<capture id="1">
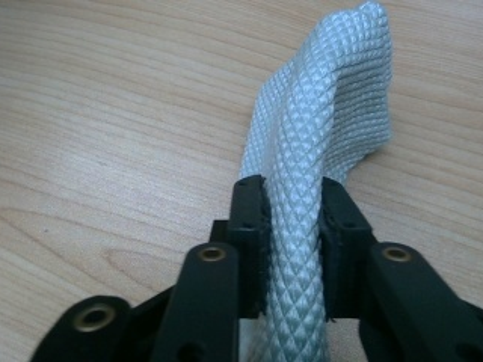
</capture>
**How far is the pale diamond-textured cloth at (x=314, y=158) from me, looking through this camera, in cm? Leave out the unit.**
8.2

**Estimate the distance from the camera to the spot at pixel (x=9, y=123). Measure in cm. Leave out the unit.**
15.7

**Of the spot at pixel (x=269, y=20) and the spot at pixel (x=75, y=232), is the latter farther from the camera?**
No

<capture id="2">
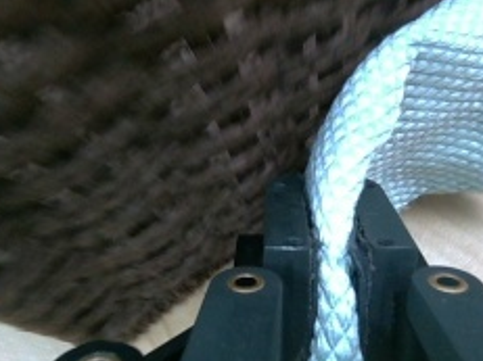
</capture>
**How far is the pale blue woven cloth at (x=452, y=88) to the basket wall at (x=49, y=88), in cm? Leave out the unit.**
7.6

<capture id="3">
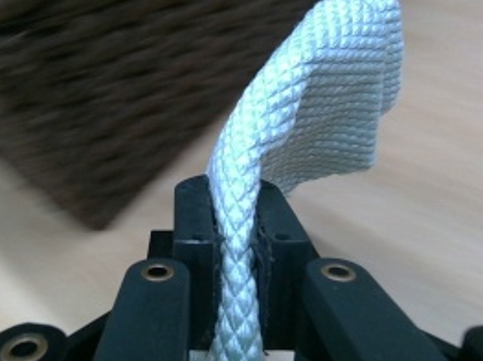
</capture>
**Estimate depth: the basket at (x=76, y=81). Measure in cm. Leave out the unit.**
15.1

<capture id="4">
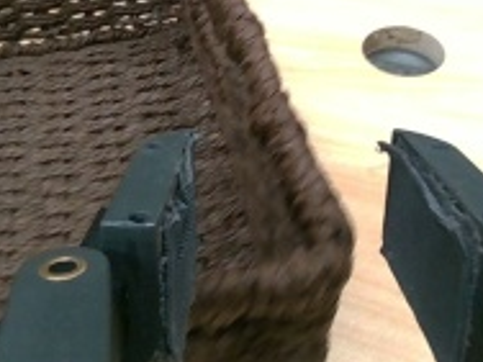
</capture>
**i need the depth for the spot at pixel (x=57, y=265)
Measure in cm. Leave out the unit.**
7.0

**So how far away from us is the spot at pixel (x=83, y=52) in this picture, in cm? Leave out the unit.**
32.8

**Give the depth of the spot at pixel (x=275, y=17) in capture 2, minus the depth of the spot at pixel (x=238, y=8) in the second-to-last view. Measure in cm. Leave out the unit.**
-11.9

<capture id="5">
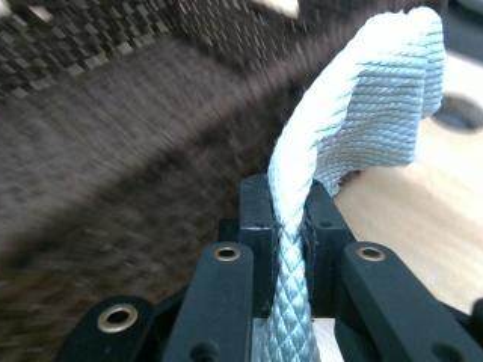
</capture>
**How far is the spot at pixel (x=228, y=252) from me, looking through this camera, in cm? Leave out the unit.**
7.2

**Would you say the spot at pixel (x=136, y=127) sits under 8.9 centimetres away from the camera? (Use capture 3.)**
No

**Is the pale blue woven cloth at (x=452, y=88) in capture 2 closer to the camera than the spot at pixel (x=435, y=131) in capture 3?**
Yes

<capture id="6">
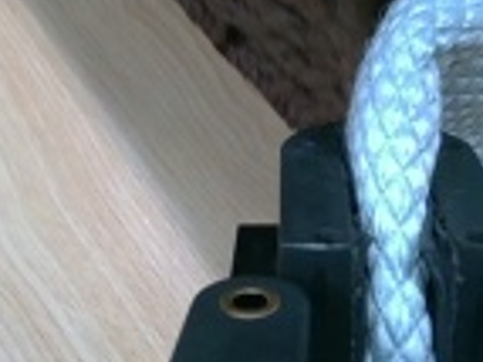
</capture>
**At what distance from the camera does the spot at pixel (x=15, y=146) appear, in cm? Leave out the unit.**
18.4

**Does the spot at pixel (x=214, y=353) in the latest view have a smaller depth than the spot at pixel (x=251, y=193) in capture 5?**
Yes

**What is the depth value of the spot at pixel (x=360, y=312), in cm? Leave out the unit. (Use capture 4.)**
23.3

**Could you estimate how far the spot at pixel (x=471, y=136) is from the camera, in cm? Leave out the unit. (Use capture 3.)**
21.9

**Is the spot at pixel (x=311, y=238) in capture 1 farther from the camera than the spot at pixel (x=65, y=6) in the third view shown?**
No

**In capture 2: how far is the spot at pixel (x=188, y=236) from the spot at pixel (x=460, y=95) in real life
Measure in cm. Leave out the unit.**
7.8

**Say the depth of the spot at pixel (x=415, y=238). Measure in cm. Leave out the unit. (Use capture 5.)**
20.5

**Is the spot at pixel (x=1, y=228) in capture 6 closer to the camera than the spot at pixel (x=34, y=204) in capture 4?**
Yes

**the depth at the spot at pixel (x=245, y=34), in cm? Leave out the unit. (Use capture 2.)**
8.7

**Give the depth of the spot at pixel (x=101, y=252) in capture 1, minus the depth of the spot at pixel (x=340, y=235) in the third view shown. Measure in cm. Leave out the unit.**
-5.6

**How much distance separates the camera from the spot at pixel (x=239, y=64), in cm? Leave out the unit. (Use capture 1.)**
16.9

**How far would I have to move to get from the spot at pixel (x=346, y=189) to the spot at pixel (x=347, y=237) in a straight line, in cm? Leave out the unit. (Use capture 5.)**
16.3

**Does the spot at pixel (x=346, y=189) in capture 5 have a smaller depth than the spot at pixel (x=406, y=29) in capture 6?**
No

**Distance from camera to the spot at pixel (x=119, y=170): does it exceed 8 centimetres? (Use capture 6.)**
Yes

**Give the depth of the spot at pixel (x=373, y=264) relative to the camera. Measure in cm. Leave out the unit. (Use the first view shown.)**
6.5

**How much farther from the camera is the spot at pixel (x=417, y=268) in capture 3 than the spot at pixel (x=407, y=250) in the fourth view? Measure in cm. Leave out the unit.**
8.3

